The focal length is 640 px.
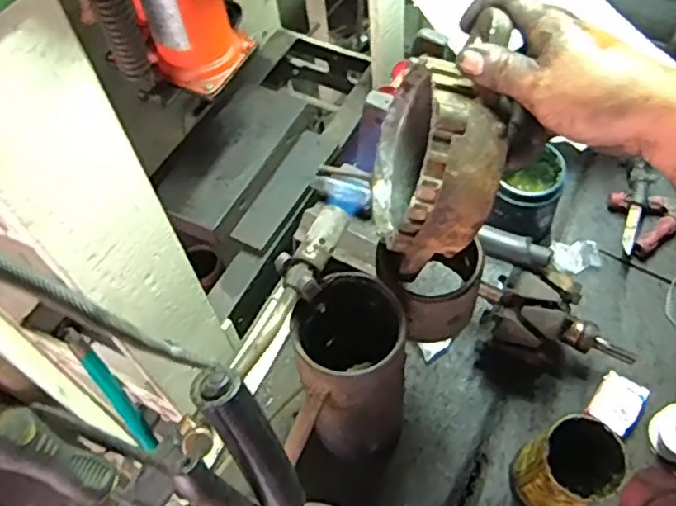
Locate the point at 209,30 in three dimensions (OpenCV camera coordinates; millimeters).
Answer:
(-165, -289, 847)

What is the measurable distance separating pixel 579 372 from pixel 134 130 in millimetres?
1650

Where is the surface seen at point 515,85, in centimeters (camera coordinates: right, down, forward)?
(11.1, -10.5, 39.0)

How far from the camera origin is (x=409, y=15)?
1055mm

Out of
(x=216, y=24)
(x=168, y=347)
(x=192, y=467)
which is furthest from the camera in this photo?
(x=216, y=24)

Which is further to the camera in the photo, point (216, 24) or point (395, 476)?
point (216, 24)

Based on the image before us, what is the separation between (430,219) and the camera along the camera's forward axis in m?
0.429

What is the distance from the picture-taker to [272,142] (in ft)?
3.706

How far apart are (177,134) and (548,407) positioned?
166.5 cm

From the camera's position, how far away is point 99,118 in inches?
23.10

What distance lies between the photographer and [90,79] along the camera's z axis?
1.842 feet

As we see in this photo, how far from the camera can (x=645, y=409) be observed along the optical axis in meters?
0.670

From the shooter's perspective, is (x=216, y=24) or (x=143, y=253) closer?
(x=143, y=253)

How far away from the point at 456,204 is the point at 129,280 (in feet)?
1.439

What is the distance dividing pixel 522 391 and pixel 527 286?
0.421 feet

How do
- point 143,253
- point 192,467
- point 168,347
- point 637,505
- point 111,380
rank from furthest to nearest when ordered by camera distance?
point 111,380 > point 143,253 > point 637,505 > point 168,347 > point 192,467

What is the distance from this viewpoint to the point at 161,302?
808mm

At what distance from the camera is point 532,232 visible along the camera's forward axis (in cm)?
77.6

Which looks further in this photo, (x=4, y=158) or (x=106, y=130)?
(x=106, y=130)

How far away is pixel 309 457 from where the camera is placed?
25.69 inches

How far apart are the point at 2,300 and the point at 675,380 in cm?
92.8

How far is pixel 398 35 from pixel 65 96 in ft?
2.225

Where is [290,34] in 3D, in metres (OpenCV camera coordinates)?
(-0.099, -0.465, 1.366)
